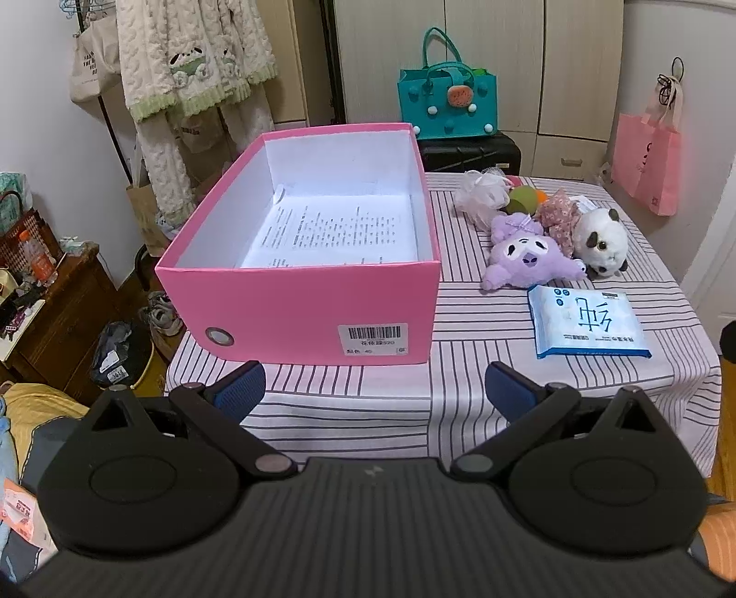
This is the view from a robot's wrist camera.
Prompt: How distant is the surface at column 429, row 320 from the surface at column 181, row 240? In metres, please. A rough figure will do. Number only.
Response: 0.21

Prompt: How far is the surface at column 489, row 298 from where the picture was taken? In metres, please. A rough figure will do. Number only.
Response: 0.33

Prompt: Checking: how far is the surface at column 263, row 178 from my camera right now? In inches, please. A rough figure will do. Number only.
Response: 17

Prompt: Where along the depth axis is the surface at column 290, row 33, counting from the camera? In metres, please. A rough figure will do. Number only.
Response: 0.96

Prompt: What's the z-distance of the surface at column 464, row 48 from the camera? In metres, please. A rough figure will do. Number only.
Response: 0.90

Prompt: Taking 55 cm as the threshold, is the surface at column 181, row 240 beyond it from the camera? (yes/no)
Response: no

